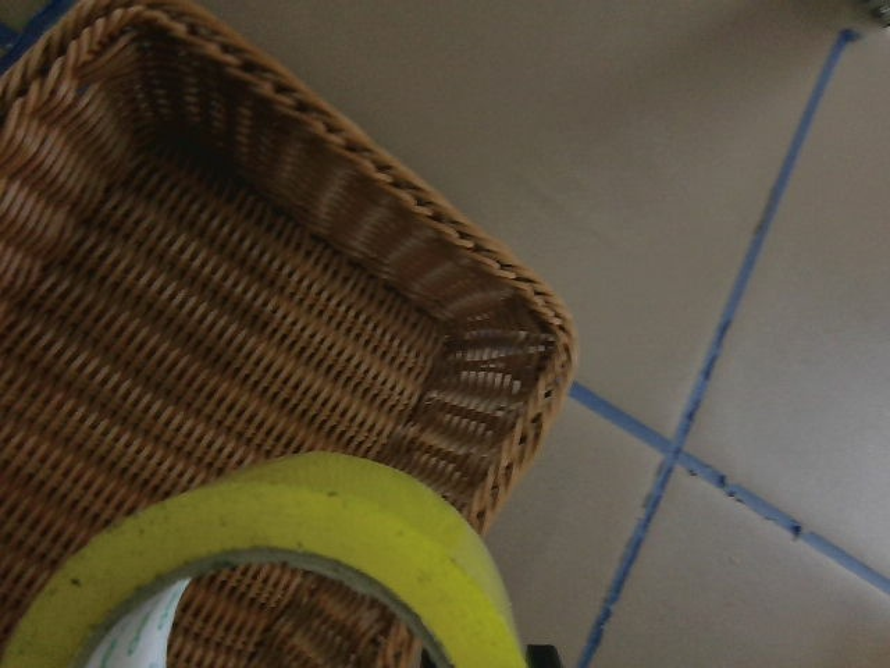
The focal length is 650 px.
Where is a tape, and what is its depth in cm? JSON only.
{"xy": [326, 535], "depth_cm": 14.4}
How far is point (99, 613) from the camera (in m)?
0.139
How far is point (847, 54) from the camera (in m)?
0.475
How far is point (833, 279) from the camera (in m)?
0.468
